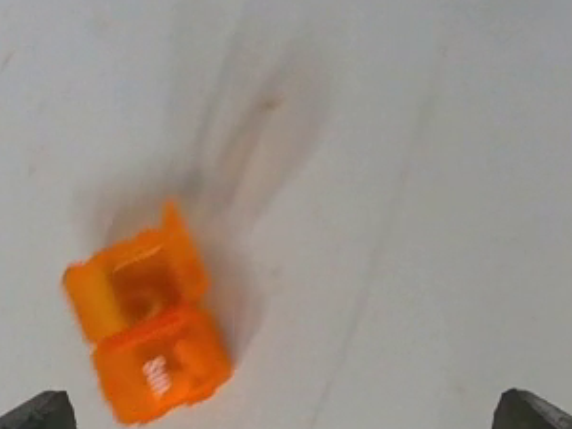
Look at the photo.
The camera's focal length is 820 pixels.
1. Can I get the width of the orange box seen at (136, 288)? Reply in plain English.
roughly 4.3 cm
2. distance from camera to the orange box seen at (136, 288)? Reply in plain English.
About 27.6 cm from the camera.
